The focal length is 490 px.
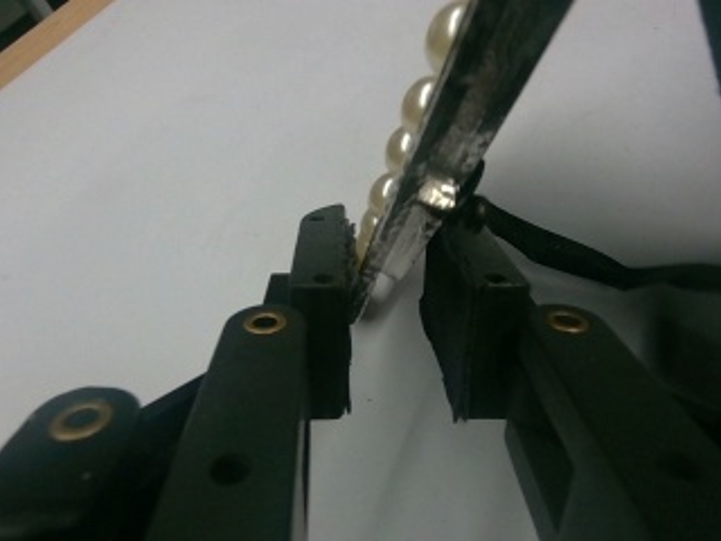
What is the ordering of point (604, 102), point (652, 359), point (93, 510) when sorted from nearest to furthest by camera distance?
point (93, 510), point (652, 359), point (604, 102)

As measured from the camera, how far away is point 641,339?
0.136m

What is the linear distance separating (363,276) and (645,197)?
0.118m

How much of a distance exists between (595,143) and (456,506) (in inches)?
5.48

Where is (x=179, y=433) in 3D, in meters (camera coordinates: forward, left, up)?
(0.070, 0.026, -0.024)

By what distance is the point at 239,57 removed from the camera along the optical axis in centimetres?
27.4

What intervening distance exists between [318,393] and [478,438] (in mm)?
60

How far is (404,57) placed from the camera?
242 millimetres

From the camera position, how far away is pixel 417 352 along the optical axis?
146mm

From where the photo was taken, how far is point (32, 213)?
0.222 m

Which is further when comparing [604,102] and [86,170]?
[86,170]

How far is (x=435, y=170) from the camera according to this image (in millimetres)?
77

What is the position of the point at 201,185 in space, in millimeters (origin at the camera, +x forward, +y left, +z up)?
(211, 69, 37)

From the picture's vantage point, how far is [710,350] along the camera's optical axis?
131mm

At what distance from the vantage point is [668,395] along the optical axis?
0.212ft

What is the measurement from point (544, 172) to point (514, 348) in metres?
0.114

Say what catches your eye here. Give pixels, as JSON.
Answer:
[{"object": "silver band", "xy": [465, 125]}, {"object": "thin black cord", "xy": [602, 264]}]

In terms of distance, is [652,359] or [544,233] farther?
[544,233]
